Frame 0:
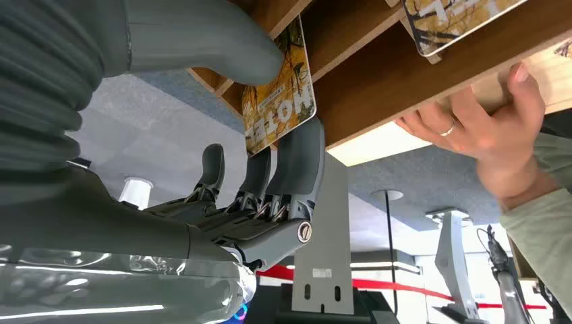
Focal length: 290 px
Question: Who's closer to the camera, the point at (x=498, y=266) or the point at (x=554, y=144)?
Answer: The point at (x=554, y=144)

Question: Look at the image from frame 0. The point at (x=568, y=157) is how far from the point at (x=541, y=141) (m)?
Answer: 0.051m

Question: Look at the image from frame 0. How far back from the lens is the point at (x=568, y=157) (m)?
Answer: 0.564m

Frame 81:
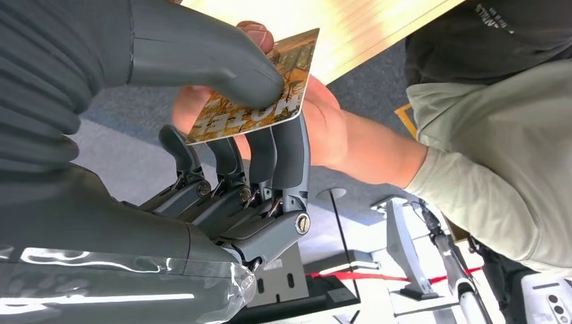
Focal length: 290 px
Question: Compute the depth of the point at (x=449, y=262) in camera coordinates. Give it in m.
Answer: 1.575m

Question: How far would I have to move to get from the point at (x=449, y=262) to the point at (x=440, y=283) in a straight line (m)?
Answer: 2.796m

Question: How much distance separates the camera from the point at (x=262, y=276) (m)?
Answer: 1.002m

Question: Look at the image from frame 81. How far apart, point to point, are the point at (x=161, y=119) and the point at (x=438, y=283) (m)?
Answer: 3.997m

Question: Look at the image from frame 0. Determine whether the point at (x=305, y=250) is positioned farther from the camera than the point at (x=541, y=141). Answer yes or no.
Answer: Yes

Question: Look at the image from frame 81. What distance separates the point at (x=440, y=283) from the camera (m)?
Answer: 3.879m

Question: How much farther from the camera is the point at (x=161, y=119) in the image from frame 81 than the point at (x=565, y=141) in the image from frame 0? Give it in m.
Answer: 1.104m

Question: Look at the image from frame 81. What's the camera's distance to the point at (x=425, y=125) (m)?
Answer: 0.727m

